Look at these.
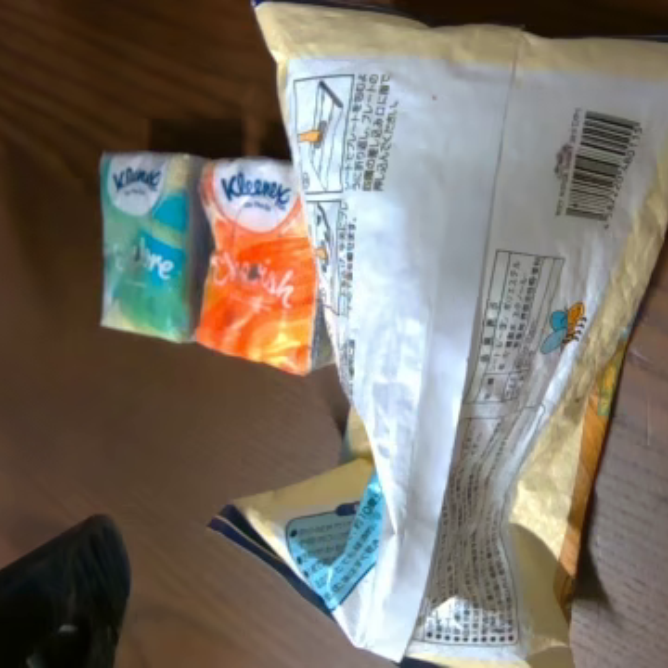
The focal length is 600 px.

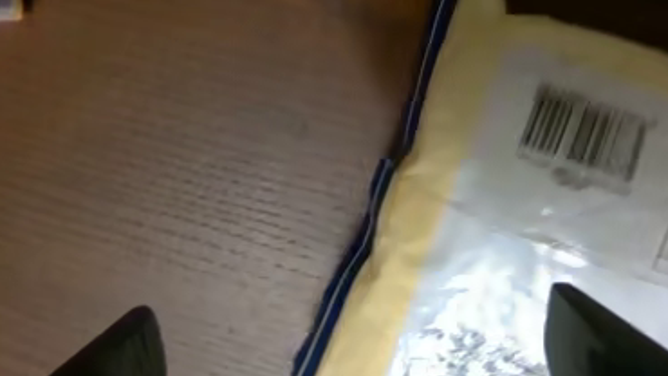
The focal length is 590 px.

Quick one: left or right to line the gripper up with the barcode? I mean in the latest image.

right

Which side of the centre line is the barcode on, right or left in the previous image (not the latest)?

right

